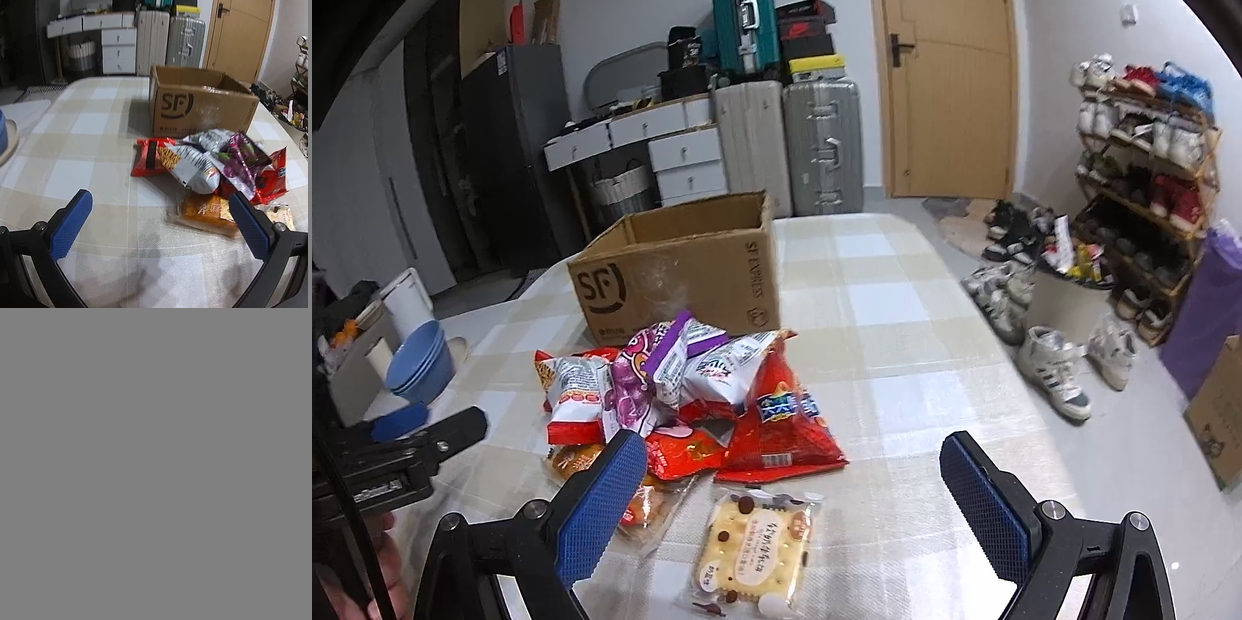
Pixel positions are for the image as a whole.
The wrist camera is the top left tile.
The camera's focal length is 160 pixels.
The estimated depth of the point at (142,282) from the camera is 13 centimetres.
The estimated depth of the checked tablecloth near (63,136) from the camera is 28 centimetres.
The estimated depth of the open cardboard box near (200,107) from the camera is 27 centimetres.
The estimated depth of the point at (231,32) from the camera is 169 centimetres.
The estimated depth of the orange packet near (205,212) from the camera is 18 centimetres.
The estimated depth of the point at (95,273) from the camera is 14 centimetres.
